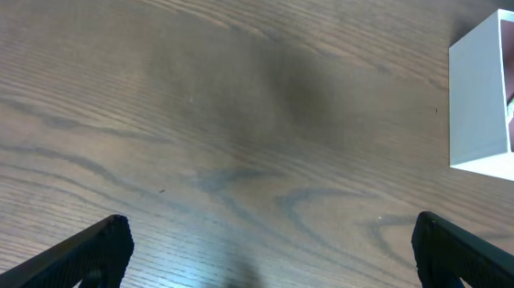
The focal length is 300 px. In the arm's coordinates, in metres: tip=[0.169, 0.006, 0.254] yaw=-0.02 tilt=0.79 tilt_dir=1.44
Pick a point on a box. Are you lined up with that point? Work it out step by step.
Box: pixel (497, 58)
Going straight down, the gripper lands at: (238, 224)
Error right in the image ≈ 0.294 m
Error up in the image ≈ 0.189 m
Image right, in the arm's axes = (cos(yaw), sin(yaw)) = (cos(-0.02), sin(-0.02)) = (1.000, -0.020)
Image up, in the arm's axes = (-sin(yaw), cos(yaw)) = (0.020, 1.000)
Move = error right * image right + error up * image up = 0.294 * (1.000, -0.020) + 0.189 * (0.020, 1.000) = (0.298, 0.183) m
Target = tip + move = (0.169, 0.006) + (0.298, 0.183) = (0.467, 0.189) m
Length of the move = sqrt(0.298^2 + 0.183^2) = 0.350 m
Lined up (within 0.02 m)? 0.350 >= 0.02, so no
